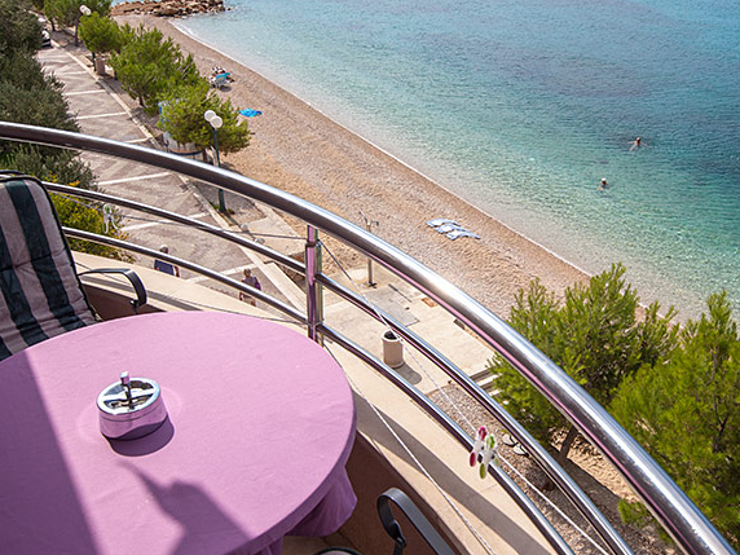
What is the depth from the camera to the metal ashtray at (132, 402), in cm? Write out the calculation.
Edge pixels: (96, 406), (166, 406)
Actual size parallel to the image plane ≈ 20.3 cm
Size in the image = 166 − 96 = 70 px
Focal length ≈ 650 px
Depth = focal length × actual size ÷ size in the image = 650 × 20.3 ÷ 70 = 188.5 cm
